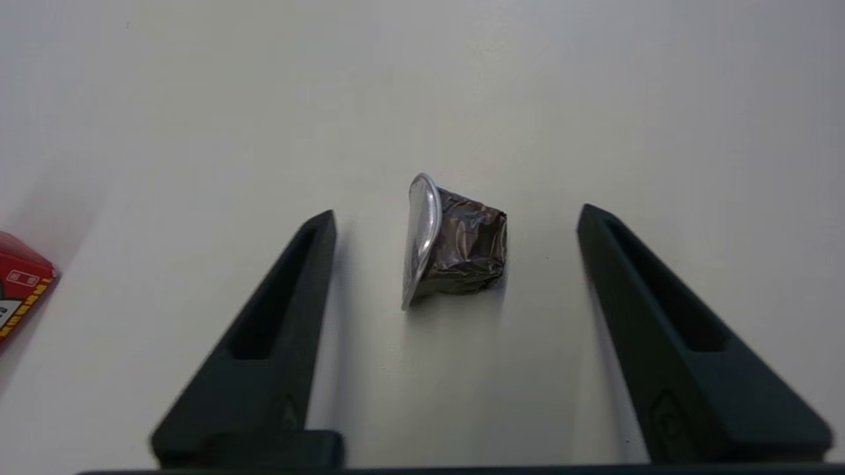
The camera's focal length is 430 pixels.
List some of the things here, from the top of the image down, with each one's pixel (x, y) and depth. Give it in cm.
brown coffee capsule: [456, 243], 10.8 cm
red box: [26, 276], 13.1 cm

